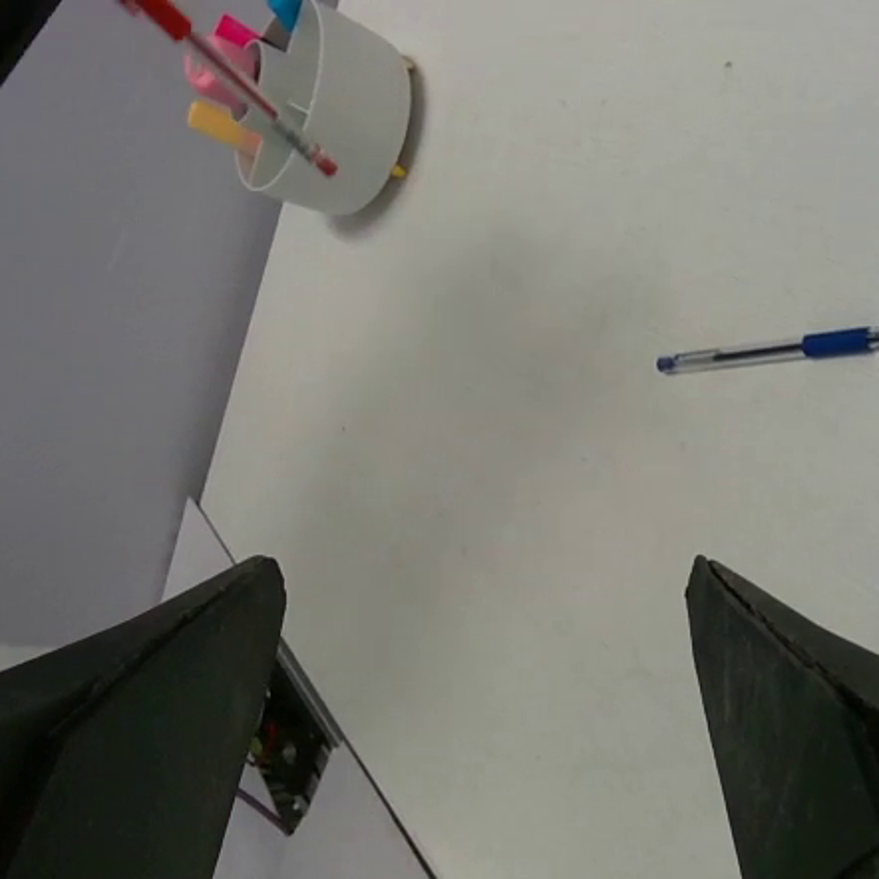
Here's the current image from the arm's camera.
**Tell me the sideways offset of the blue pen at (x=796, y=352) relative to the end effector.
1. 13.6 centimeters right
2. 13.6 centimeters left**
1

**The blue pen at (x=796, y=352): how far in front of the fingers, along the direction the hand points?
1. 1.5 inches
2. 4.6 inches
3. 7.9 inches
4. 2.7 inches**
3

